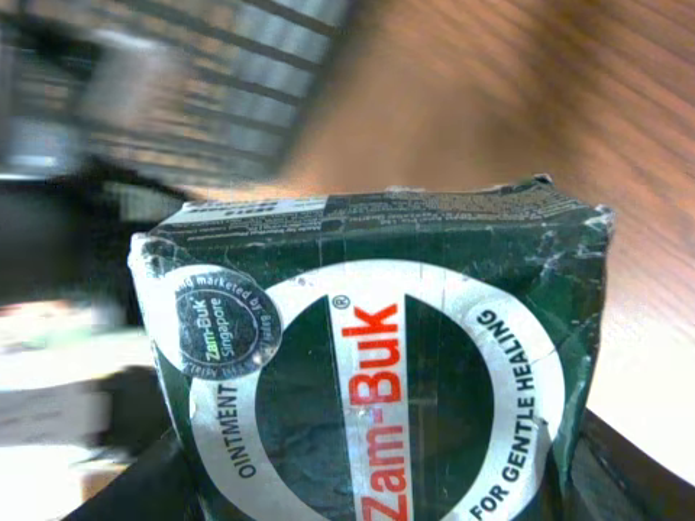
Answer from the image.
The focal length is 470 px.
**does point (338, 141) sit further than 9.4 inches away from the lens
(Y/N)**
Y

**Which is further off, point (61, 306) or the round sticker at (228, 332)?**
point (61, 306)

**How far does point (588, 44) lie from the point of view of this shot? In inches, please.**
about 9.9 inches

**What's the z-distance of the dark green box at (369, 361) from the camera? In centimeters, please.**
about 6.5 centimeters

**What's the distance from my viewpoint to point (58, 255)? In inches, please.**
about 8.3 inches

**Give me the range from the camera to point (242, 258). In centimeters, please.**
about 6.1 centimeters

